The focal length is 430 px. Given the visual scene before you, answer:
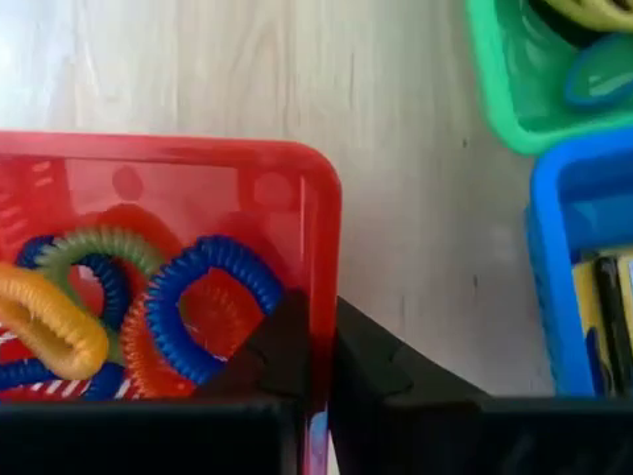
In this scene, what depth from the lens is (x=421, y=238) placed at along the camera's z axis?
0.152 meters

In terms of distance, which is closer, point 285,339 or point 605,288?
point 285,339

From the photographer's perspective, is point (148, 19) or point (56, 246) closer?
point (56, 246)

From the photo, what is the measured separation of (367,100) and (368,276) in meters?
0.062

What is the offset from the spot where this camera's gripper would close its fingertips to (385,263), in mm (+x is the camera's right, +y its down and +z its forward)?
(24, -9, 45)

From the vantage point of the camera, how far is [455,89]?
150mm

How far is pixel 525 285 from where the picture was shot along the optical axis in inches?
5.84

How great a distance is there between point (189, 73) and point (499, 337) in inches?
5.82

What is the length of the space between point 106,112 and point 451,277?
0.148 m

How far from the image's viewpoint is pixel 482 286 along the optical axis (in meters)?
0.150

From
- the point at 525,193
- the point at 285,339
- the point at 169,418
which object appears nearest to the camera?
the point at 169,418

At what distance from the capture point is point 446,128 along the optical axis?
0.151 meters

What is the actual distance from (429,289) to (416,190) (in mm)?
34

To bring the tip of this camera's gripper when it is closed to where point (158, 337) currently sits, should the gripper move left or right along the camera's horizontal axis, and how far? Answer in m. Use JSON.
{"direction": "left", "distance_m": 0.045}

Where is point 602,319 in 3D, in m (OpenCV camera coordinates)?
(0.080, 0.023, 0.129)

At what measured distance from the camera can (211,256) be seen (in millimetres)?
118

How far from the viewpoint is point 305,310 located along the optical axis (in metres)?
0.090

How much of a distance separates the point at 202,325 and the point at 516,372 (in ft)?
0.344

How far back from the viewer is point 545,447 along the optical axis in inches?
1.48

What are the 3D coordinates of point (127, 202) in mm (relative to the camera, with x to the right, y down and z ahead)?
(-60, -11, 132)

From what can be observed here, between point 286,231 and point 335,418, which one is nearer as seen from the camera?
point 335,418

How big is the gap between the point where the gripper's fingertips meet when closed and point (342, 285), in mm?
48

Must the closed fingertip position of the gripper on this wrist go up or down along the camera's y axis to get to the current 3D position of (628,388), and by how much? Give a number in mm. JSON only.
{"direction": "down", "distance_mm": 23}

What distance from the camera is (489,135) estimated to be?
149 millimetres

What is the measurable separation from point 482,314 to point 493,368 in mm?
19

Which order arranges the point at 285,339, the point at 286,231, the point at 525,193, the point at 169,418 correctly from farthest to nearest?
the point at 525,193, the point at 286,231, the point at 285,339, the point at 169,418

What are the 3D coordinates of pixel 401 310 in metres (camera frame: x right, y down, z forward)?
(0.029, 0.026, 0.154)
